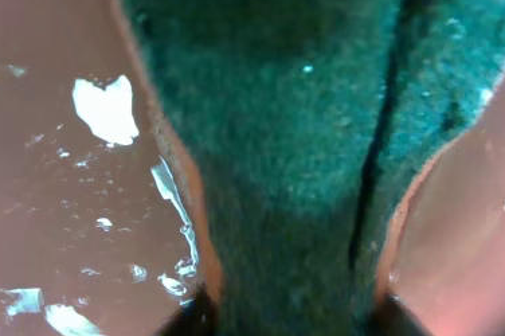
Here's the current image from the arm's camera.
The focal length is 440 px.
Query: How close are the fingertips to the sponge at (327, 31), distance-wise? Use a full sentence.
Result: The separation between the fingertips and the sponge at (327, 31) measures 0.061 m.
